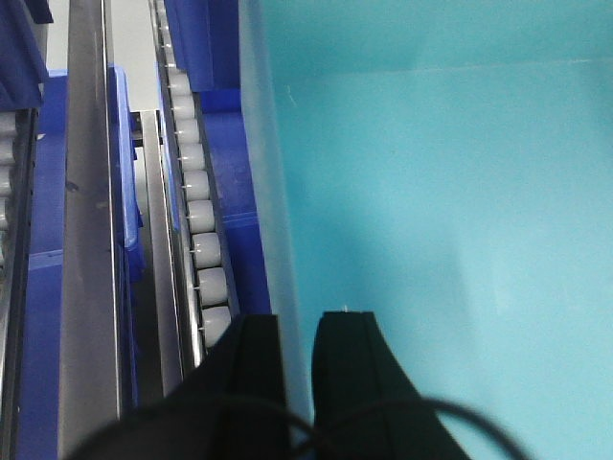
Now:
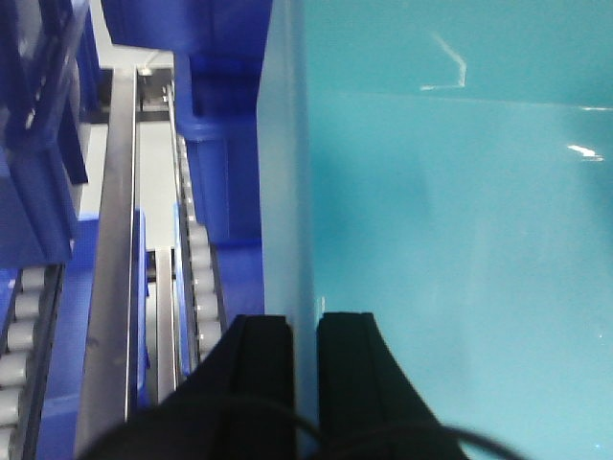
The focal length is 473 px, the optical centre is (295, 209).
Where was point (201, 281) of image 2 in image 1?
[185, 132]
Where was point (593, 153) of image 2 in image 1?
out of view
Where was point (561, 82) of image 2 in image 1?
out of view
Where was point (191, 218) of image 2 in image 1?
[171, 65]
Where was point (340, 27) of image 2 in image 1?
out of view
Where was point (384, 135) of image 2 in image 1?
out of view
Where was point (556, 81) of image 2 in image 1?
out of view
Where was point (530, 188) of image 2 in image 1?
out of view
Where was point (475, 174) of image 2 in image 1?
out of view
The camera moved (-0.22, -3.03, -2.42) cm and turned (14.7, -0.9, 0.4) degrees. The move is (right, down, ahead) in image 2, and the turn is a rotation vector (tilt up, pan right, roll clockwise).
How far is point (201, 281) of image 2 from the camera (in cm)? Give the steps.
Match in image 1: (185, 132)
Lens distortion: small
Without the rotation = (185, 132) rotated by (-14.7, 0.9, -0.4) degrees = (194, 255)
Parallax in y = 255 - 281 = -26 px
Pixels from centre = 255 - 209 = 46 px
Depth = (focal length * move down - pixels from centre * move ahead) / parallax = (473 * (-3.03) - 46 * (-2.42)) / (-26) = (-1433.19 - (-111.32)) / (-26) = -1321.87 / (-26) = 50.8 cm
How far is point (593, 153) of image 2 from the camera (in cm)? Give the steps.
Match in image 1: out of view, so can't triangulate
Depth by eye: about 23.5 cm
